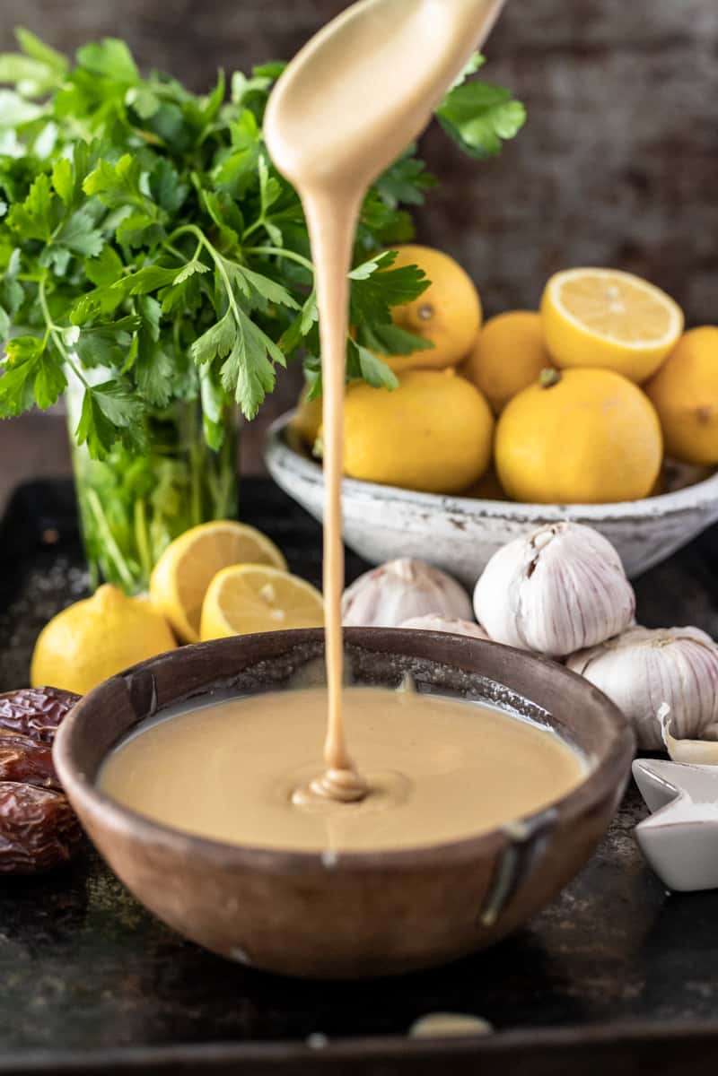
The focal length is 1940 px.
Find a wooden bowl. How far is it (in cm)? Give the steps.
Location: (346, 887)
Opposite edges: (80, 818), (614, 809)
Apparent size = √((614 - 80)² + (818 - 809)²) = 534 px
Actual size ≈ 14.9 cm
Distance from the camera = focal length · actual size / apparent size = 1940 · 14.9 / 534 = 54.1 cm
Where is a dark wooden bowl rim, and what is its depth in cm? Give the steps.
Location: (363, 860)
Opposite edges: (63, 778), (631, 735)
Apparent size = √((631 - 63)² + (778 - 735)²) = 570 px
Actual size ≈ 16.1 cm
Distance from the camera = focal length · actual size / apparent size = 1940 · 16.1 / 570 = 54.8 cm
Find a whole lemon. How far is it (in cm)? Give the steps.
Location: (578, 440)
Opposite edges: (496, 448), (660, 431)
Apparent size = √((660 - 496)² + (448 - 431)²) = 165 px
Actual size ≈ 6.6 cm
Distance from the camera = focal length · actual size / apparent size = 1940 · 6.6 / 165 = 77.6 cm
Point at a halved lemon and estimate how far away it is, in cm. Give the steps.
Location: (609, 322)
Opposite edges: (541, 305), (678, 338)
Apparent size = √((678 - 541)² + (338 - 305)²) = 141 px
Actual size ≈ 5.9 cm
Distance from the camera = focal length · actual size / apparent size = 1940 · 5.9 / 141 = 81.2 cm
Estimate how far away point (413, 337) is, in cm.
79.5
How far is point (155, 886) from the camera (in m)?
0.542
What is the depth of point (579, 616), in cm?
69.1
